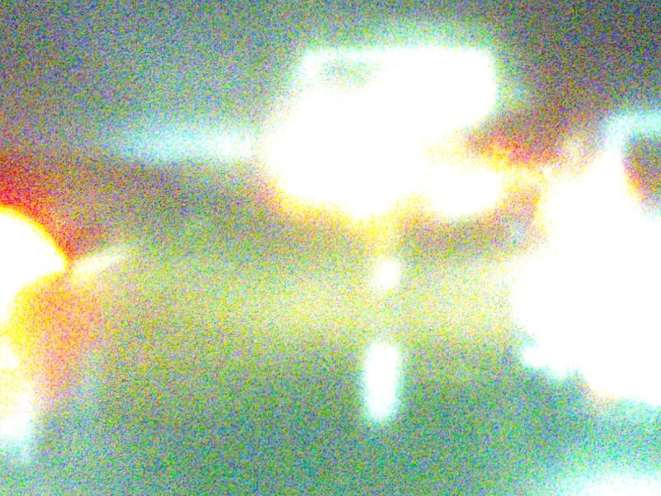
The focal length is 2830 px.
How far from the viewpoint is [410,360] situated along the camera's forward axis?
2104cm

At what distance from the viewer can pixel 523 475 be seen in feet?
44.3

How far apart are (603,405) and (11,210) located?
11.9 ft

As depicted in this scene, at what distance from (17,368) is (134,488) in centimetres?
226

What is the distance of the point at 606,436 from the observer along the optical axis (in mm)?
13157

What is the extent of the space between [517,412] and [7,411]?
10.4ft

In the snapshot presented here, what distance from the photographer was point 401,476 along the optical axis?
44.3ft

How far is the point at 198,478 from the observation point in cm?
1333

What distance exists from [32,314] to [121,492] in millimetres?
992

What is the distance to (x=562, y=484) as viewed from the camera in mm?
13372

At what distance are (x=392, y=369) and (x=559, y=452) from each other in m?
7.66

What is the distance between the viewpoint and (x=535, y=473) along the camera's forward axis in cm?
1339

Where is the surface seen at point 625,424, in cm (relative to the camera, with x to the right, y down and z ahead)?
(138, 82, 1316)

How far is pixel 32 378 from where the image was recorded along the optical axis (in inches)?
424

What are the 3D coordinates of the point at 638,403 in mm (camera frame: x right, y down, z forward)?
(1438, 722, 13208)

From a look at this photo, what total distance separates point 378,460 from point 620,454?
1.64 metres

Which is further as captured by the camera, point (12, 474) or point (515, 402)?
point (515, 402)

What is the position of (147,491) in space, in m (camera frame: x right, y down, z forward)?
(-0.83, 1.10, 12.93)

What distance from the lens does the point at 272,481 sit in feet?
43.9
